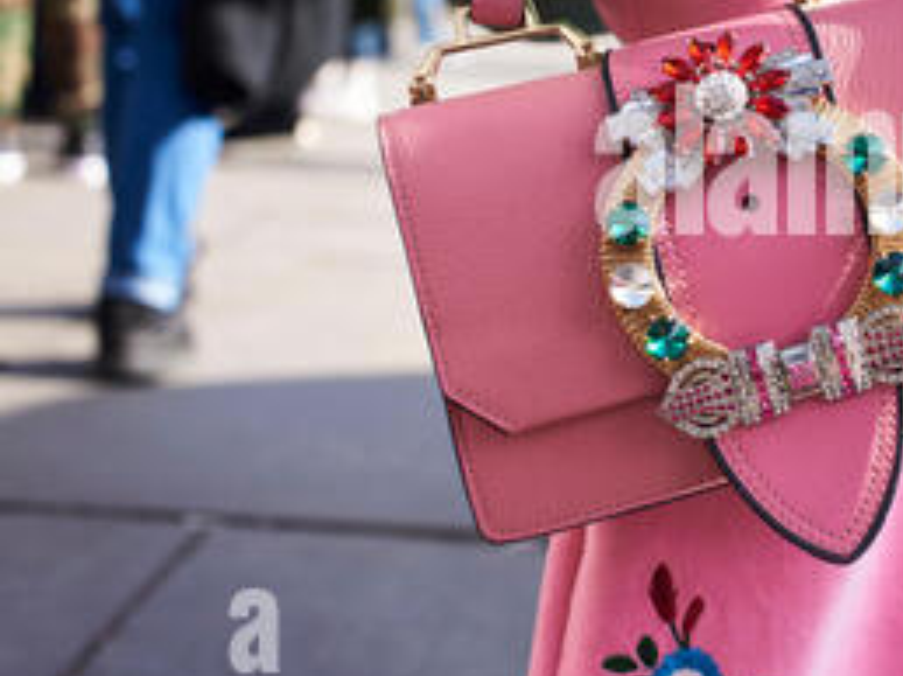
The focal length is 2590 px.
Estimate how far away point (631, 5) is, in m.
2.24
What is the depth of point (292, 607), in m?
3.24
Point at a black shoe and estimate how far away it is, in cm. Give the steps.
Location: (138, 341)
Edges: (99, 338), (190, 345)
Span in the image = sqrt((190 - 99)^2 + (345 - 338)^2) = 91 px
Physical span: about 14.7 cm
Distance = focal length * physical span / span in the image = 2590 * 14.7 / 91 = 418.4 cm
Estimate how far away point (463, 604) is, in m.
3.30
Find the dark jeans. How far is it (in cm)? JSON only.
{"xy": [141, 47], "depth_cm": 409.1}
